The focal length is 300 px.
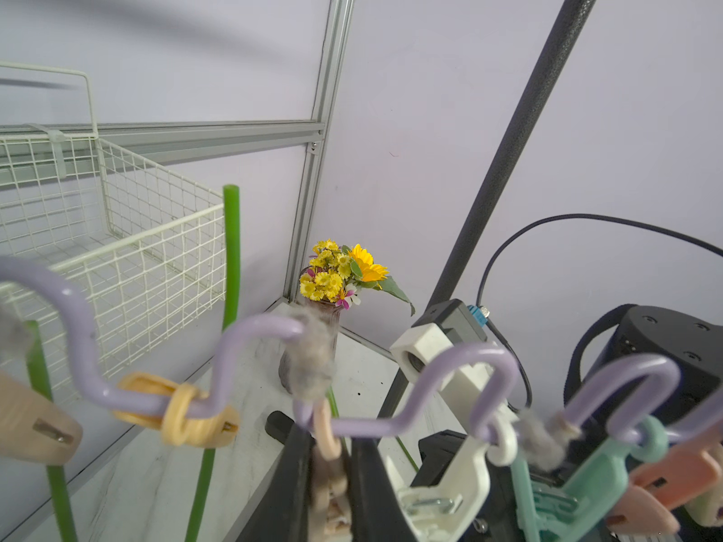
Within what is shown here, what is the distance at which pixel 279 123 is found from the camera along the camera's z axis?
489 millimetres

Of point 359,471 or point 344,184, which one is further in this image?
point 344,184

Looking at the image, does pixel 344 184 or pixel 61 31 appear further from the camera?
pixel 344 184

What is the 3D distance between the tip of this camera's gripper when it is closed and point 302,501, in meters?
0.03

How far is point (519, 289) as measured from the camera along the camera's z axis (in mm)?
614

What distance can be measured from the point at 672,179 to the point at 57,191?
0.75 metres

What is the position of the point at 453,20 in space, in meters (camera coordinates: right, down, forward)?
(0.144, -0.374, 0.494)

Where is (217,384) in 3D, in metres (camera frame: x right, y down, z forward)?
(-0.033, 0.024, 0.067)

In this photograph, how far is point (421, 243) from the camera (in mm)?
646

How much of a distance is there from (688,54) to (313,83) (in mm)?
530

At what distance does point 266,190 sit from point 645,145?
1.937ft

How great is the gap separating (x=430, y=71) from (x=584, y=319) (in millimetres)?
496

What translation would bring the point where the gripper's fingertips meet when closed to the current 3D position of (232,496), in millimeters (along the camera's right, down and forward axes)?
(-166, 236, 303)

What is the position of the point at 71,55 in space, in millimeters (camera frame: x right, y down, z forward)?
(-229, -159, 215)

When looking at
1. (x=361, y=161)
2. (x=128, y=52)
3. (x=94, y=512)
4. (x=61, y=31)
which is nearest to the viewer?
(x=61, y=31)

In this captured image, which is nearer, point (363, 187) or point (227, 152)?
point (227, 152)

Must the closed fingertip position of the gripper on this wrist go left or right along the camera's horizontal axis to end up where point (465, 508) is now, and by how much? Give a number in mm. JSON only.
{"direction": "right", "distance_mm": 45}

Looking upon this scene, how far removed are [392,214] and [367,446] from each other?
0.59 m

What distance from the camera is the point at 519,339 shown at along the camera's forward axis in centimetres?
65.0

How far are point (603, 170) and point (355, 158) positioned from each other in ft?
1.35

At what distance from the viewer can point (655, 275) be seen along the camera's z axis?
536 mm

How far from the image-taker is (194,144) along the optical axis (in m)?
0.34

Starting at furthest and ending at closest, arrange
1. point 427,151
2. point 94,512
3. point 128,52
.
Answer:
point 427,151, point 94,512, point 128,52

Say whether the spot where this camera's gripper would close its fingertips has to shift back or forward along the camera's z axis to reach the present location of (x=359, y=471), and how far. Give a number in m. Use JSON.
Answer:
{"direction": "back", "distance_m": 0.024}

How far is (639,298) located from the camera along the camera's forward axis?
555 millimetres

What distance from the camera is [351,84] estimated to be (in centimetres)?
57.5

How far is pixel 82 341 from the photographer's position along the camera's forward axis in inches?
2.29
